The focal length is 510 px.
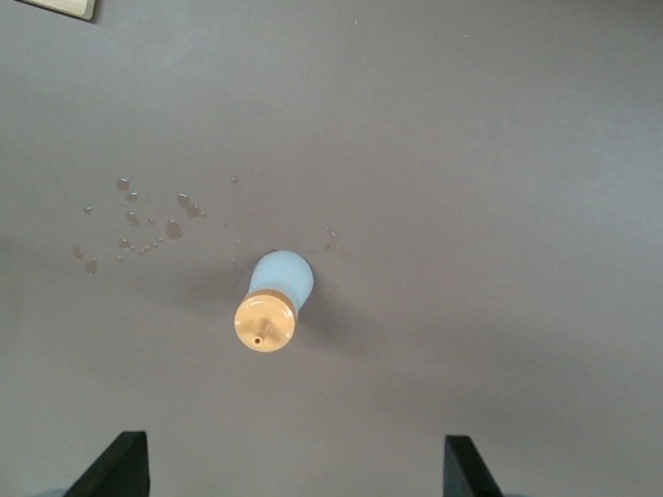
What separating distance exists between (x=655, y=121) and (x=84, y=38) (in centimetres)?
63.6

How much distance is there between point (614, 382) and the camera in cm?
60.3

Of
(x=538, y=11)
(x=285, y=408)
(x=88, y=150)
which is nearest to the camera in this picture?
(x=538, y=11)

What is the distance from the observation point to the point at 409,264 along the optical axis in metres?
0.59

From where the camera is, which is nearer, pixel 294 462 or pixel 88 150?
pixel 88 150

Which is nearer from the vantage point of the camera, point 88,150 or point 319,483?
point 88,150

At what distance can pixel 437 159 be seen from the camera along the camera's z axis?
568 mm

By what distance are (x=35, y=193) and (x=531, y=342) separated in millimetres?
613

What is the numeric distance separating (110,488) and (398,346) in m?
0.51

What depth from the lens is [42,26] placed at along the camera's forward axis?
0.56 meters

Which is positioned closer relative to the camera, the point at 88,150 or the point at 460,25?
the point at 460,25

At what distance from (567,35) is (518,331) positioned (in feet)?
1.09

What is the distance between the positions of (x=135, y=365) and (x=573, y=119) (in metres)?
0.59

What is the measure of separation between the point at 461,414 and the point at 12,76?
0.66m

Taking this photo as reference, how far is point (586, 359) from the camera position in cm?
59.9

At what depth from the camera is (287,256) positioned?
22.67 inches

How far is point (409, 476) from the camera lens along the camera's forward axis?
0.63 m

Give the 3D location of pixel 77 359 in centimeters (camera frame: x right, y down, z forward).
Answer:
(-31.7, 13.9, 62.5)

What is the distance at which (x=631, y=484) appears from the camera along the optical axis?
624 millimetres

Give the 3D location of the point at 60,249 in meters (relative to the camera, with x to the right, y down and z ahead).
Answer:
(-0.324, 0.002, 0.602)

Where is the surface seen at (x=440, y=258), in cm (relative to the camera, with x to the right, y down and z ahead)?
(12.7, 1.2, 58.6)

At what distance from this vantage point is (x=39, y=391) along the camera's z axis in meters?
0.63

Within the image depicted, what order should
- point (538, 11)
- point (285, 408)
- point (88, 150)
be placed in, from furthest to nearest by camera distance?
1. point (285, 408)
2. point (88, 150)
3. point (538, 11)
